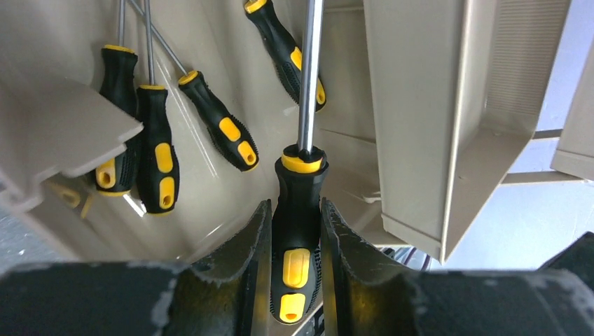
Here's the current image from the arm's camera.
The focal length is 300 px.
**how far left or right do the fingers have to go to be in line with the screwdriver at (301, 164)
Answer in a sentence.**
The sideways correction needed to align the end effector with the screwdriver at (301, 164) is 2 mm to the right.

